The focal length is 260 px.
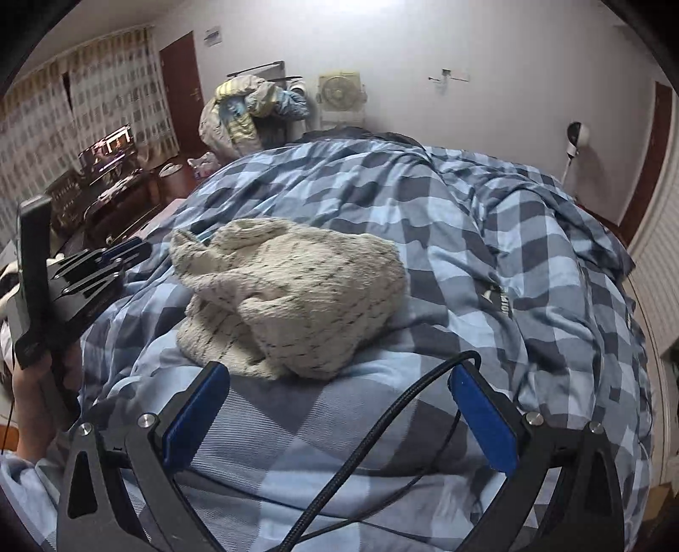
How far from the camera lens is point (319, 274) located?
0.174 meters

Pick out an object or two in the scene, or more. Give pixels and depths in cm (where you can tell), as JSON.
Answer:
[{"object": "black cable", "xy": [382, 425]}, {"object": "sweater", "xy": [297, 289], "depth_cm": 16.4}, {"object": "duvet", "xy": [488, 238]}]

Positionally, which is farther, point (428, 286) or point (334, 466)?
point (428, 286)

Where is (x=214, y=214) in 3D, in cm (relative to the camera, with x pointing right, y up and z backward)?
(-32.6, 18.7, -59.1)

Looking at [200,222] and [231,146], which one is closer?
[200,222]

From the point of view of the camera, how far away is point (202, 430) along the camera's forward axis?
76mm

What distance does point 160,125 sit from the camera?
245.3 centimetres

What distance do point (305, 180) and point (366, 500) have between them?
645 mm

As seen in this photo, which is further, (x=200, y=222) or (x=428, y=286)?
(x=200, y=222)

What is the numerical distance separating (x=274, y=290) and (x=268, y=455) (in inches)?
4.26

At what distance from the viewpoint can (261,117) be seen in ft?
5.039

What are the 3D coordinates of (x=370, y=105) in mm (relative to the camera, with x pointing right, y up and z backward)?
(268, 1685, -1968)

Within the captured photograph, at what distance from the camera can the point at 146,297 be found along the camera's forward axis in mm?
338

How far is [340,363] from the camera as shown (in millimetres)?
189

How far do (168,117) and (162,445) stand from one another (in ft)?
14.057

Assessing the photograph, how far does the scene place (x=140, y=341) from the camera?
10.98 inches

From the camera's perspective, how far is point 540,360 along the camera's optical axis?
9.69 inches

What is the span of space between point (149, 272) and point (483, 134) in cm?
253.6
